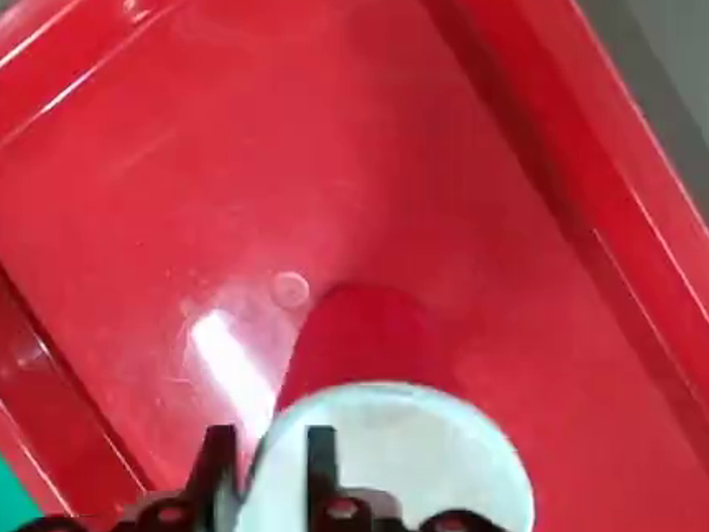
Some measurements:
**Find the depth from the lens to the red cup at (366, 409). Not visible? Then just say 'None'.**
15.0 centimeters

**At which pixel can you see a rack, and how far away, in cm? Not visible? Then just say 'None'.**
None

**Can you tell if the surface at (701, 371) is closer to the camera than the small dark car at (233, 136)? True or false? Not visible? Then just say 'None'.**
None

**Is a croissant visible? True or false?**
false

